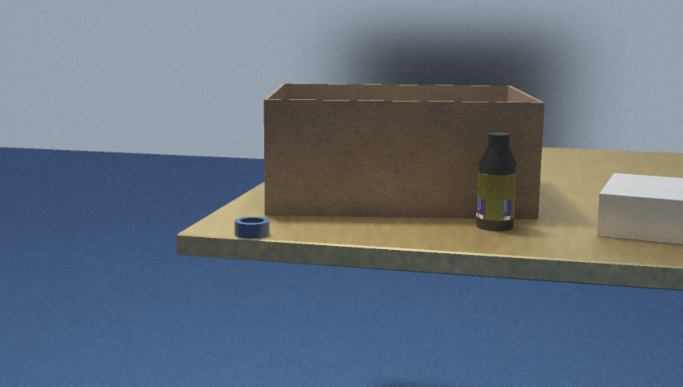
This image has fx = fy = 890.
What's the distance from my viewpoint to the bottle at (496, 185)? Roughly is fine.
~121 centimetres.
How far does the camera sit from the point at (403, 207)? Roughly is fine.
~129 centimetres.
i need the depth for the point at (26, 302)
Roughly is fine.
~307 centimetres.
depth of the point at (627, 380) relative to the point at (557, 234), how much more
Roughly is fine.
~126 centimetres.
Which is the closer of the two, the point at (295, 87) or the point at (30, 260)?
The point at (295, 87).
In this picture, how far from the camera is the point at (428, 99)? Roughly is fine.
~156 centimetres.
